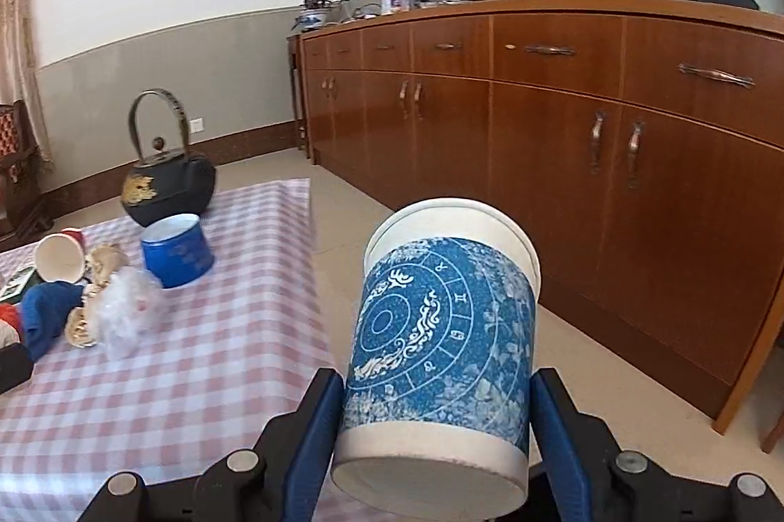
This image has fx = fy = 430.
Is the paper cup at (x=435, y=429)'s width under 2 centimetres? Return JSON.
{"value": false}

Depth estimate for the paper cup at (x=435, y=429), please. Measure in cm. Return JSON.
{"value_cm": 9.4}

